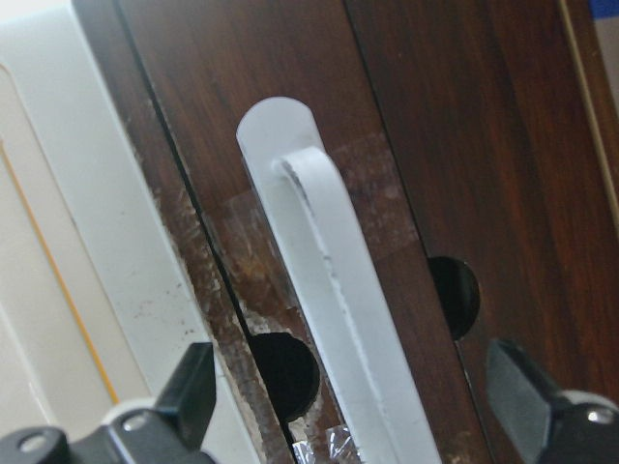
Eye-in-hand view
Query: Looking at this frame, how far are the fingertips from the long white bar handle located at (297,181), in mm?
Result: 59
